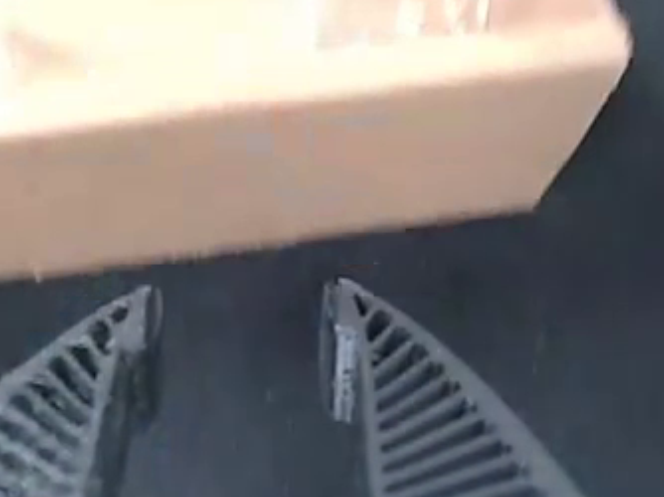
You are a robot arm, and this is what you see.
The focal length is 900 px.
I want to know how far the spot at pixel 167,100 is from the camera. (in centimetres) Approximately 14.3 centimeters.
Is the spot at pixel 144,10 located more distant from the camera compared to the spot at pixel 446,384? yes
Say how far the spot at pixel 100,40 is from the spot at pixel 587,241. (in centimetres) I'd say 11.5 centimeters.
